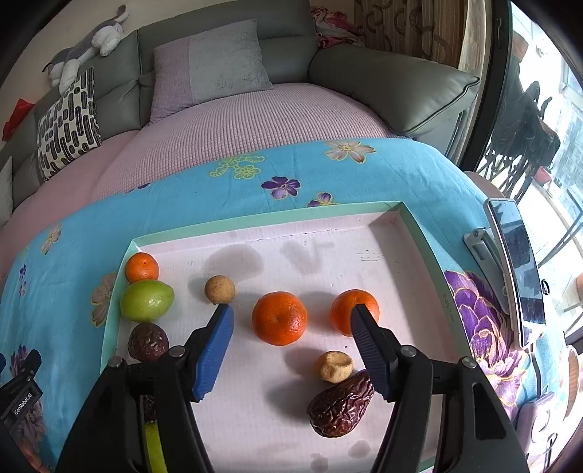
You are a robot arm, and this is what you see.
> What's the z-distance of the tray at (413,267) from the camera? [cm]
19.0
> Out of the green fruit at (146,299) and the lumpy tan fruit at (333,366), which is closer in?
lumpy tan fruit
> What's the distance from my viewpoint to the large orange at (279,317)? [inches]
5.6
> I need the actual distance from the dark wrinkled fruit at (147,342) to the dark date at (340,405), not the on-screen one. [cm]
14.6
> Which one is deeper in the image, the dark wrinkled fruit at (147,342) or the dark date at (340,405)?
dark wrinkled fruit
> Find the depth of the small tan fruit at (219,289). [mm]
174
